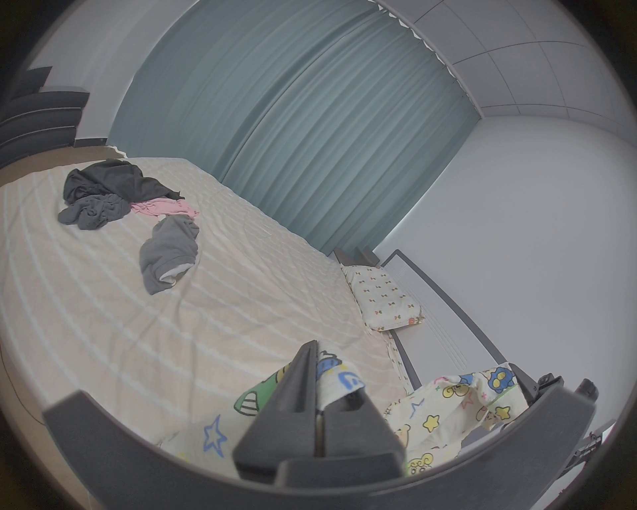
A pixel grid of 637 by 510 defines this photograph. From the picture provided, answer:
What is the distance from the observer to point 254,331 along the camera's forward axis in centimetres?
44.7

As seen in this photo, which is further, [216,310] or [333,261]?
[333,261]

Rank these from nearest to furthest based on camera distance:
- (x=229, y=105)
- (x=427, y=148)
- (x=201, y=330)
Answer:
1. (x=201, y=330)
2. (x=229, y=105)
3. (x=427, y=148)

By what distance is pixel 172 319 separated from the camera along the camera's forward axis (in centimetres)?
30.7

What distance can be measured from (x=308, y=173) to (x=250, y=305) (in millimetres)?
1287

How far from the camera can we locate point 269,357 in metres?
0.41

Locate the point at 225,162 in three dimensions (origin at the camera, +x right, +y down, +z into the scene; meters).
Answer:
(-0.804, -0.808, 1.295)

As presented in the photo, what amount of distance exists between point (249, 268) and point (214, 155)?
4.179ft

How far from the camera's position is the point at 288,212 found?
158.7 cm

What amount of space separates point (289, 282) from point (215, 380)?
1.730 feet

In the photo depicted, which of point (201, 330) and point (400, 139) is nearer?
point (201, 330)

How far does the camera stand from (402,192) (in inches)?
63.39

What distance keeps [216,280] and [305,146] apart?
4.346 feet

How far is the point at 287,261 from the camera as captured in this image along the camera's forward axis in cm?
93.7

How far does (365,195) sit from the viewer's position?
159.6 centimetres

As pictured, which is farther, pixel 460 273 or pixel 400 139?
pixel 400 139

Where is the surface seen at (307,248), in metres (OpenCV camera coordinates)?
(-0.072, -0.050, 1.335)

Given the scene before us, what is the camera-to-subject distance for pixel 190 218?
0.59m

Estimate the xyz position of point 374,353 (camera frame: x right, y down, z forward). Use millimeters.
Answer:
(283, 486, 754)

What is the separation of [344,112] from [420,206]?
117.0 cm

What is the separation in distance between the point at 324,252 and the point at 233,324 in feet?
4.93

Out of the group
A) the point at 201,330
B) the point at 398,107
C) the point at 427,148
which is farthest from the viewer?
the point at 427,148

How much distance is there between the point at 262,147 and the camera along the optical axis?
1288 millimetres
